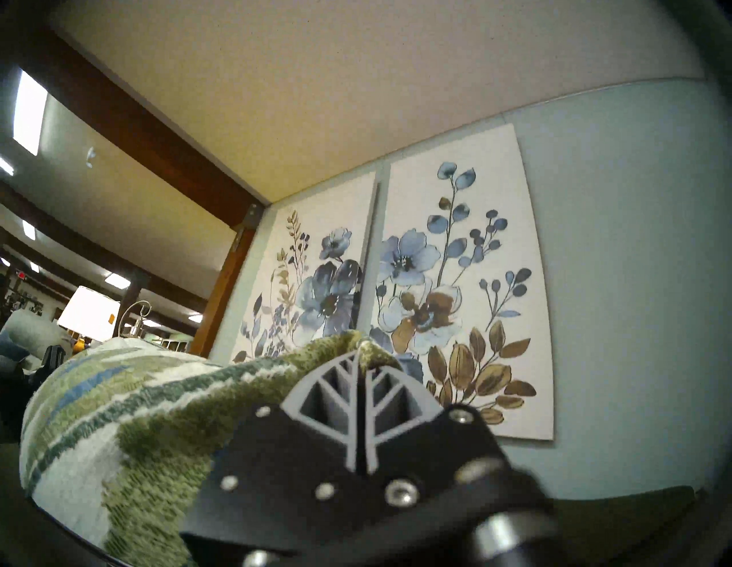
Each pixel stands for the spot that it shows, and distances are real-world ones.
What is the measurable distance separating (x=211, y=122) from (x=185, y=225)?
1.469 meters

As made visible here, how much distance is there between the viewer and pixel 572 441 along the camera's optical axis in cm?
60.3

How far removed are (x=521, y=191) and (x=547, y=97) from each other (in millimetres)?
611

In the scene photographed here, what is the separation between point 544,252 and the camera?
2.796ft

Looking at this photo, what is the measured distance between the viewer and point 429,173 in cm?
126.3

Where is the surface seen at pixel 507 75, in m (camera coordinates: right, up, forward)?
(0.651, 0.919, 1.076)

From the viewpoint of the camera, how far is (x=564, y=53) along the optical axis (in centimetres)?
91.5

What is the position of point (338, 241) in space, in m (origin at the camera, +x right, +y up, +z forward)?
(-0.116, 0.201, 1.417)

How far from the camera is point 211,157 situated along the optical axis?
183.3 centimetres

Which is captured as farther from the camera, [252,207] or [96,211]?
[96,211]

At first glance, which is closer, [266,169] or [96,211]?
[266,169]

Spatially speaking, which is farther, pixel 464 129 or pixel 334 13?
pixel 464 129

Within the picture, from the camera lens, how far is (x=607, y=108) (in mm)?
907

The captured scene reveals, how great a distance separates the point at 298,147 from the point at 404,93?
2.341 ft

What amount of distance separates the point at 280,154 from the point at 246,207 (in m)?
0.585

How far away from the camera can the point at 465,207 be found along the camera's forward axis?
1.069 metres

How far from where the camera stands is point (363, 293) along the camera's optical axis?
1203mm
